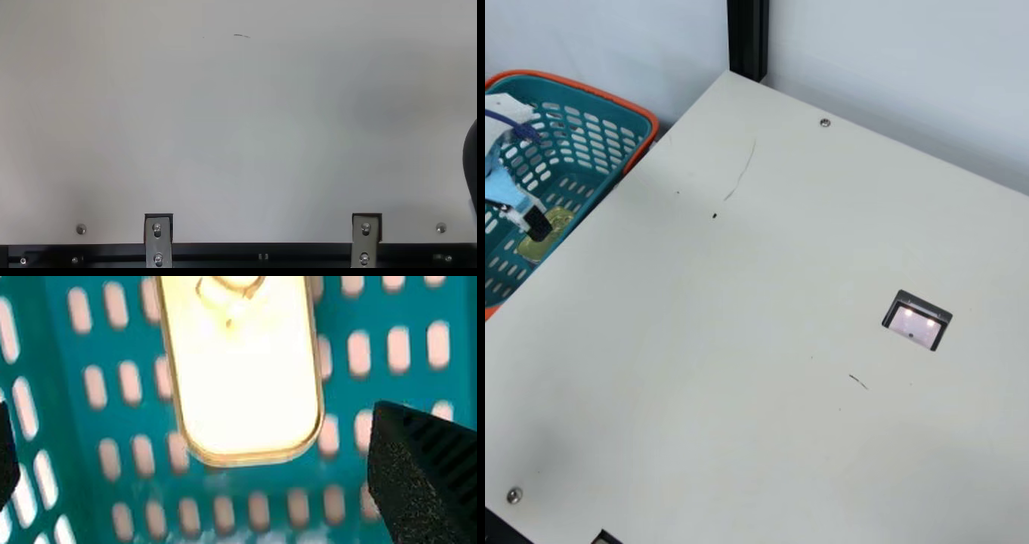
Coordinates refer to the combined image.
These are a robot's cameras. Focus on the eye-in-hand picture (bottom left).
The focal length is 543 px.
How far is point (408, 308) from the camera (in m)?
0.244
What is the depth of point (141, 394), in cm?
26.7
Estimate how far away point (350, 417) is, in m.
0.259
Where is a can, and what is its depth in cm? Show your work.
Pixel: (241, 365)
Edge pixels: (164, 335), (314, 316)
Apparent size = √((314 − 164)² + (335 − 316)²) = 151 px
True size ≈ 5.7 cm
Depth = focal length × true size ÷ apparent size = 543 × 5.7 ÷ 151 = 20.5 cm
